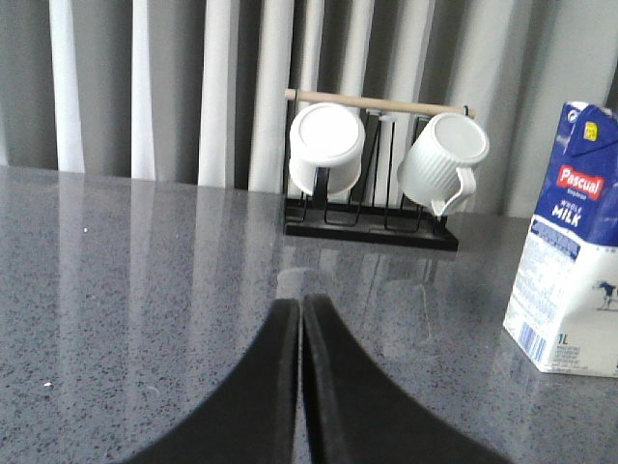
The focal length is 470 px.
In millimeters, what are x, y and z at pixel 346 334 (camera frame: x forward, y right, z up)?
(91, 7, -24)

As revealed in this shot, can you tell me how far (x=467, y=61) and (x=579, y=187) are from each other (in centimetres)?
45.0

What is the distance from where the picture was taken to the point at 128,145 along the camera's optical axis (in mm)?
788

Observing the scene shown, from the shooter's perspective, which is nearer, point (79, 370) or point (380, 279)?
point (79, 370)

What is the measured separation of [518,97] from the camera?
76.9 cm

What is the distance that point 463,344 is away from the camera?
0.392m

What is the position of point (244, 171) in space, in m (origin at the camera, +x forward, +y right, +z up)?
(0.791, -0.109, 0.065)

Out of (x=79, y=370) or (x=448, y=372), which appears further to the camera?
(x=448, y=372)

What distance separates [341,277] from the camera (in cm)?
49.0

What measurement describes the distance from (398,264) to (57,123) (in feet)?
1.878

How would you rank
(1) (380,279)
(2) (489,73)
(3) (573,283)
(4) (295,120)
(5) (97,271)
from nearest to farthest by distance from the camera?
1. (3) (573,283)
2. (5) (97,271)
3. (1) (380,279)
4. (4) (295,120)
5. (2) (489,73)

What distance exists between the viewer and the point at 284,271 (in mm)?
487

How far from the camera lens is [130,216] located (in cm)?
59.6

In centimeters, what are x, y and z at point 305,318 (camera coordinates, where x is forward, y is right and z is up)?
(10.2, -0.1, -2.3)

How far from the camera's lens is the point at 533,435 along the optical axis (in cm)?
29.8

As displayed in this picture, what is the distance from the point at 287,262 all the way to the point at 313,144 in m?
0.135

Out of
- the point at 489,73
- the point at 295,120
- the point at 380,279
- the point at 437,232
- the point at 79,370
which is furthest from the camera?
the point at 489,73

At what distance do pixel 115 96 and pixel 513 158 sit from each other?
0.657 meters

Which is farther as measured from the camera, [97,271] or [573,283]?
[97,271]

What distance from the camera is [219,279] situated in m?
0.452

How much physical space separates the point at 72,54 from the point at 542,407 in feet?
2.384

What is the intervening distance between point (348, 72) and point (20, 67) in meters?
0.503

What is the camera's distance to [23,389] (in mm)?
288
